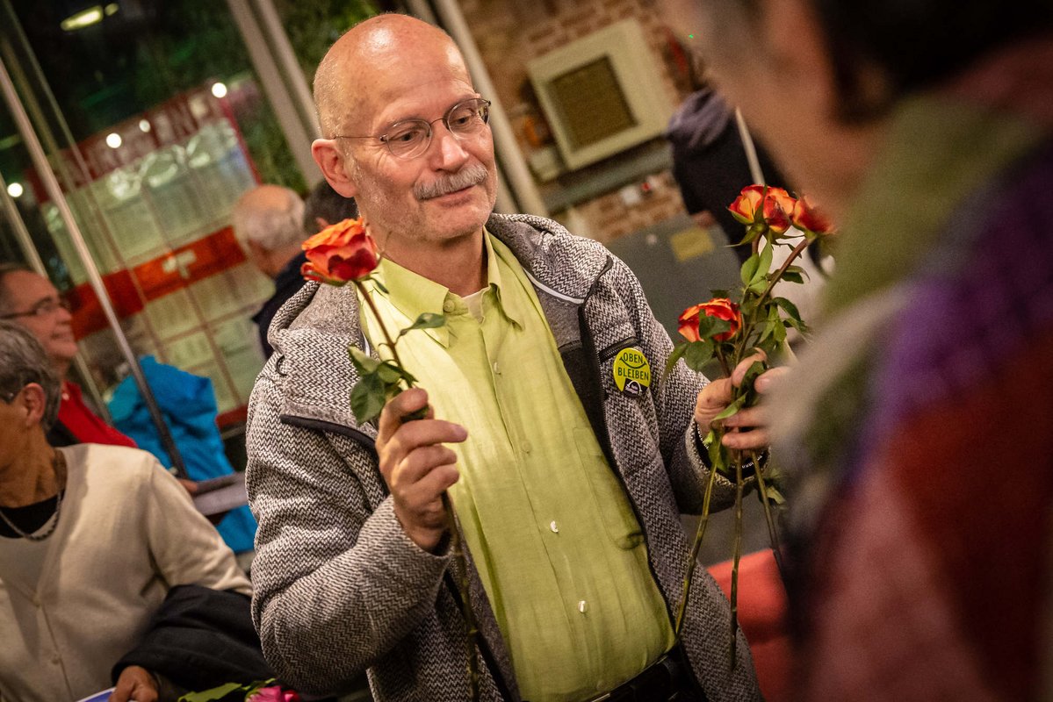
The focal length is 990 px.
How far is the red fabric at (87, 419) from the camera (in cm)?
391.1
